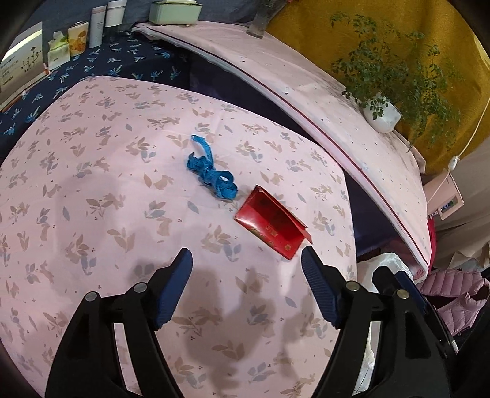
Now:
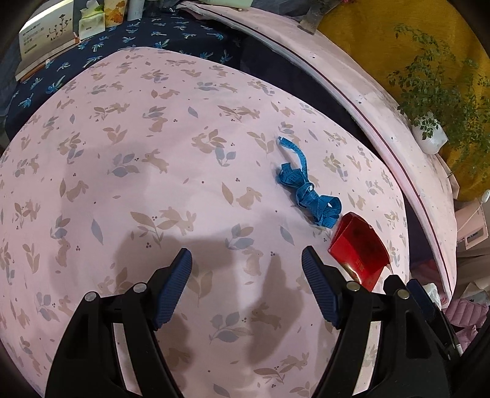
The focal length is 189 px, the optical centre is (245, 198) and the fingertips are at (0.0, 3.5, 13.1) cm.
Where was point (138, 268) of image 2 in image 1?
[89, 234]
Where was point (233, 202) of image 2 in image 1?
[151, 186]
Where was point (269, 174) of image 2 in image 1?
[181, 164]
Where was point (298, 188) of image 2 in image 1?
[201, 170]
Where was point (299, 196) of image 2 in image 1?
[202, 176]
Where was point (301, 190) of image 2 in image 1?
[202, 171]
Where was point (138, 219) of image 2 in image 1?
[90, 203]
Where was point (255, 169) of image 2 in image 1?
[170, 161]
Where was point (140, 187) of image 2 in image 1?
[92, 182]
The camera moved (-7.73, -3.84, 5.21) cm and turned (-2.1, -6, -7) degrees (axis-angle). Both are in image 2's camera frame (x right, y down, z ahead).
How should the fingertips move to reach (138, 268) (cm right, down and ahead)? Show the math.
Match in image 1: (89, 234)
Lens distortion: too large to triangulate
Estimated depth ≈ 11.5 cm
Right of the camera ≈ -7.9 cm
Down from the camera ≈ 5.1 cm
From the fingertips = (right, down, depth) - fingertips = (-7.9, 5.1, 11.5) - (0.0, 3.5, 13.1) = (-7.9, 1.6, -1.6) cm
Between the fingers? no
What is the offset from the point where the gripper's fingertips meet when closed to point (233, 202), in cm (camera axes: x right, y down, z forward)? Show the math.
Match in image 1: (151, 186)
Lens distortion: too large to triangulate
Estimated depth ≈ 16.3 cm
Right of the camera = (x - centre x) * depth / focal length = (233 - 245) * 16.3 / 189 = -1.0 cm
Down from the camera = (y - centre y) * depth / focal length = (202 - 198) * 16.3 / 189 = 0.3 cm
From the fingertips = (right, down, depth) - fingertips = (-1.0, 0.3, 16.3) - (0.0, 3.5, 13.1) = (-1.0, -3.2, 3.2) cm
Between the fingers? no
